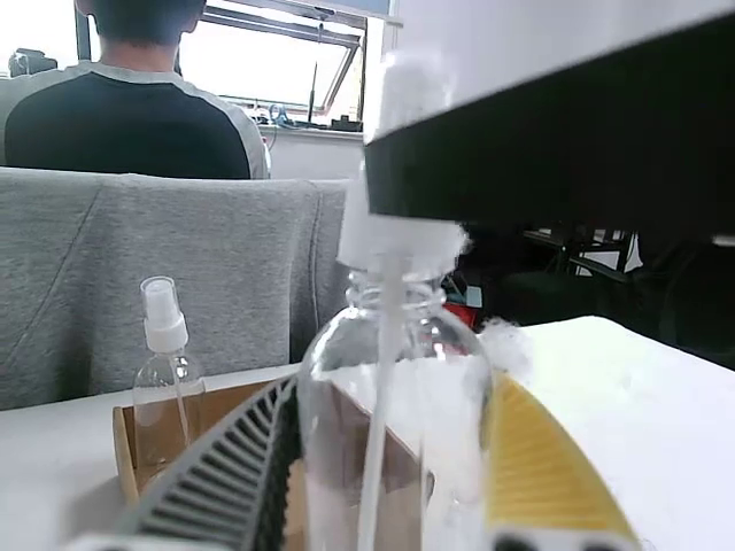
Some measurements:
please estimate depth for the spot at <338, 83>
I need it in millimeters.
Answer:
2622 mm from the camera.
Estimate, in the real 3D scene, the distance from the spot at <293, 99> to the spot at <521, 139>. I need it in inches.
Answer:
105.3 in
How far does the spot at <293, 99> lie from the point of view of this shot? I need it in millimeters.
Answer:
Maybe 2575 mm.
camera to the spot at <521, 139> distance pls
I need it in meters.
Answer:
Roughly 0.073 m from the viewpoint.
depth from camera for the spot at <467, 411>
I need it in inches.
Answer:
Around 4.2 in.
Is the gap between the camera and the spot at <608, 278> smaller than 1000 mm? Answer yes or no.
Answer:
No.
